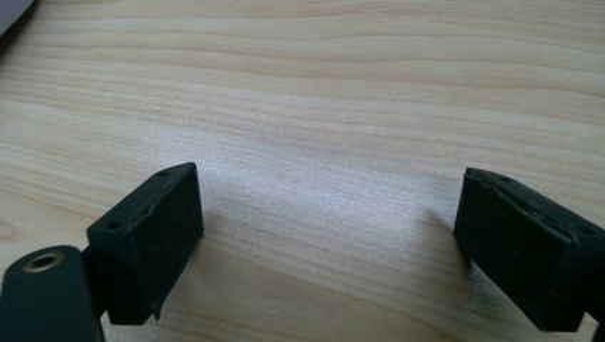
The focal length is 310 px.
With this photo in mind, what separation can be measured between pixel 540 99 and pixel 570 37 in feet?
0.151

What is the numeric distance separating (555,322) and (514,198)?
0.026 metres

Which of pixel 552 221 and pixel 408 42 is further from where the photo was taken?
pixel 408 42

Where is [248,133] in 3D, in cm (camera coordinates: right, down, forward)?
(-2.0, -1.4, 11.9)

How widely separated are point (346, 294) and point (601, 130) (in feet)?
0.403

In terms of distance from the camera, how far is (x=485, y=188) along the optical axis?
0.255 feet

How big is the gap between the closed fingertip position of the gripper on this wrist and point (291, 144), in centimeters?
2.1

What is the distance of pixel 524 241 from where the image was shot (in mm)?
67

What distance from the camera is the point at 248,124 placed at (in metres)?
0.121

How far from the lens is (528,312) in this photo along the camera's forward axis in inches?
2.62

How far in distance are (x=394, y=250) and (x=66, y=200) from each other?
112 mm

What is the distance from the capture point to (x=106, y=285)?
0.061 meters

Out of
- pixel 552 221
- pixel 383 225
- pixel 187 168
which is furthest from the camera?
pixel 383 225

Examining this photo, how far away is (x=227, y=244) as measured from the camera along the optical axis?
0.329 ft

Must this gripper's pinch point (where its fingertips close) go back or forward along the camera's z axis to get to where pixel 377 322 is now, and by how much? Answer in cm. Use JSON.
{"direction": "back", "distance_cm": 2.1}

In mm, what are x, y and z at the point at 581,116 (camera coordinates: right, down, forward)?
(115, -22, 126)

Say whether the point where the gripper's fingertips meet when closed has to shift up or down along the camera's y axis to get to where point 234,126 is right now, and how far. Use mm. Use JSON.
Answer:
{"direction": "up", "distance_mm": 24}

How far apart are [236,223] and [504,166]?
100 mm

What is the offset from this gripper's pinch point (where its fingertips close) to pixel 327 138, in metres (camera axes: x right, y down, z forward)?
(0.001, -0.019, 0.006)

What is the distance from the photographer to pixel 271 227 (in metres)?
0.103

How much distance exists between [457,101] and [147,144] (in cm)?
12.4

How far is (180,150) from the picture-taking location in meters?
0.115

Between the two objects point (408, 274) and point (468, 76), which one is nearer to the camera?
point (408, 274)

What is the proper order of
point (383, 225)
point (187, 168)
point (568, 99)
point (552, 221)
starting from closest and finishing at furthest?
point (552, 221) < point (187, 168) < point (383, 225) < point (568, 99)

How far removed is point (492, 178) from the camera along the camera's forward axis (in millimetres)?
80

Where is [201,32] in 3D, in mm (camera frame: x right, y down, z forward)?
(-46, -64, 143)

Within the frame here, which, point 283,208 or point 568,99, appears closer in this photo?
point 283,208
